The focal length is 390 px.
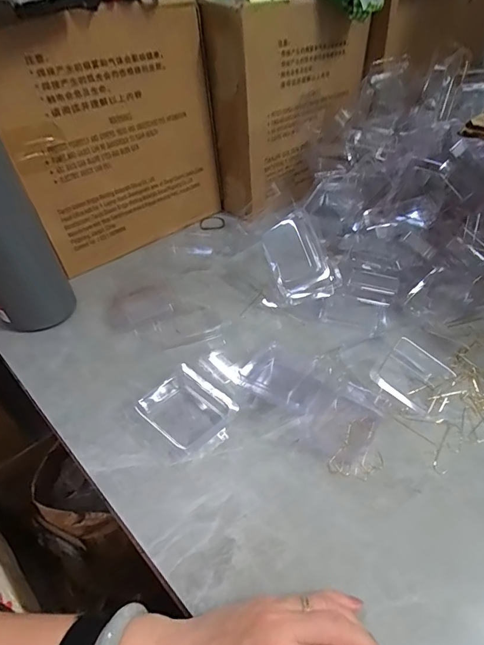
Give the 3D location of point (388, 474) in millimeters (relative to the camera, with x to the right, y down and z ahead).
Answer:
(138, 145, 331)

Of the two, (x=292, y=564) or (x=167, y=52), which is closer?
(x=292, y=564)

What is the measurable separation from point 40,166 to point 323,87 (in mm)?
431

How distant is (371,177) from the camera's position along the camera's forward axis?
623 millimetres

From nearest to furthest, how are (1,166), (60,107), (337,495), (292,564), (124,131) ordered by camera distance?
(292,564)
(337,495)
(1,166)
(60,107)
(124,131)

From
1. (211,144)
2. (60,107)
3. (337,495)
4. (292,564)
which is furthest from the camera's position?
(211,144)

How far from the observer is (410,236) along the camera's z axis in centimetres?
51.2

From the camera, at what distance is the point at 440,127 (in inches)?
23.24

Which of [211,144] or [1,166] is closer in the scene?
[1,166]

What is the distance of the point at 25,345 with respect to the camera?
51.7cm

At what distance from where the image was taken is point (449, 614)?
244 millimetres

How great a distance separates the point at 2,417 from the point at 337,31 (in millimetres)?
801

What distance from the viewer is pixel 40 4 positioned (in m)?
0.435

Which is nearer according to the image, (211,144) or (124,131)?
(124,131)

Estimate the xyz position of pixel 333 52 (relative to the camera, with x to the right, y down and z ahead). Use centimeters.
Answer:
(14.9, -40.4, 63.2)

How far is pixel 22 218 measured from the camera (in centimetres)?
54.9

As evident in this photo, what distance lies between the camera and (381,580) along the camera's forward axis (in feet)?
0.881

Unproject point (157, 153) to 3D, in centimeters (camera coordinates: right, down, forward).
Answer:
(-10.6, -22.6, 59.9)

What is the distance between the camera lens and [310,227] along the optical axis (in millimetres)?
518

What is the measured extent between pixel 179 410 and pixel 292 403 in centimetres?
11.7

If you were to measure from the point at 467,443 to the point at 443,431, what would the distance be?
2.5 cm

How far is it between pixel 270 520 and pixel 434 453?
0.171 m

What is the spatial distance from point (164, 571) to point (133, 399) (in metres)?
0.179
